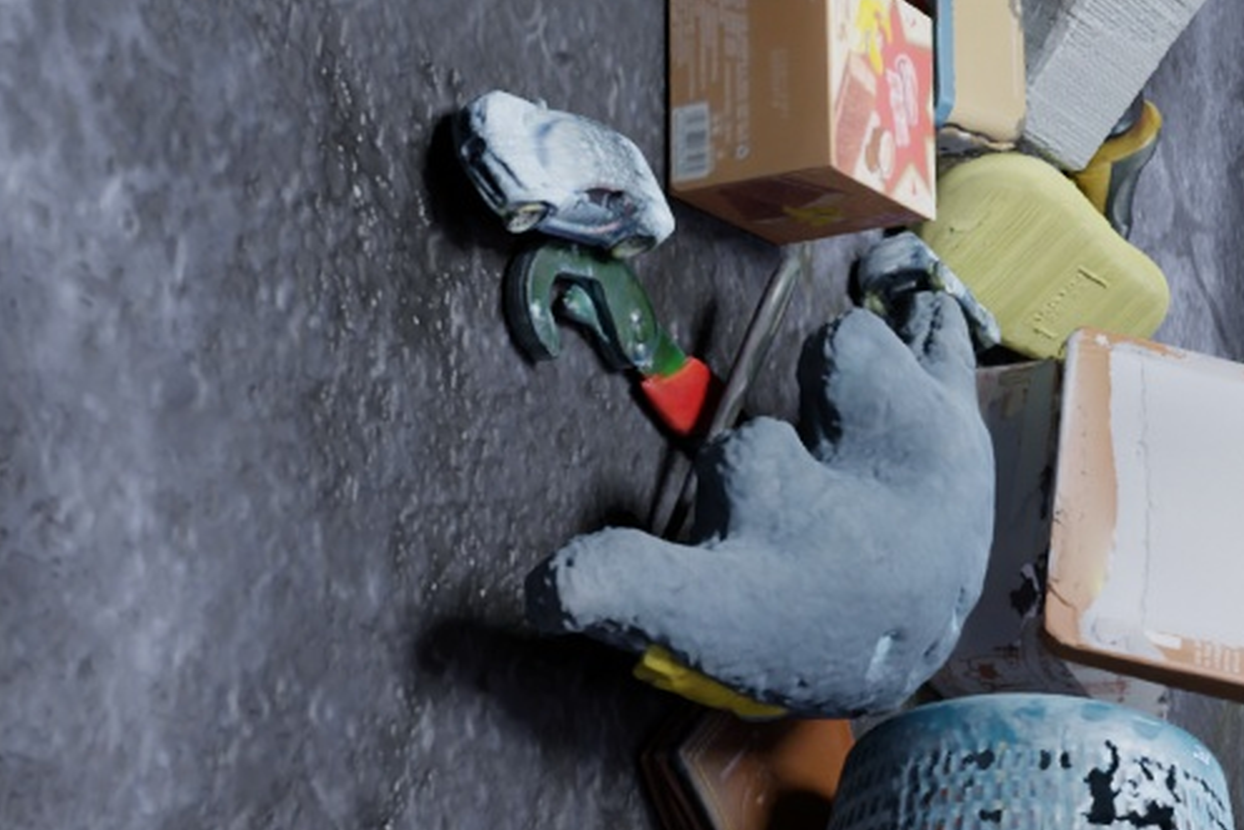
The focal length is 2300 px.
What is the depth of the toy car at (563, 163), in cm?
82.1
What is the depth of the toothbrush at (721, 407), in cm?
88.8
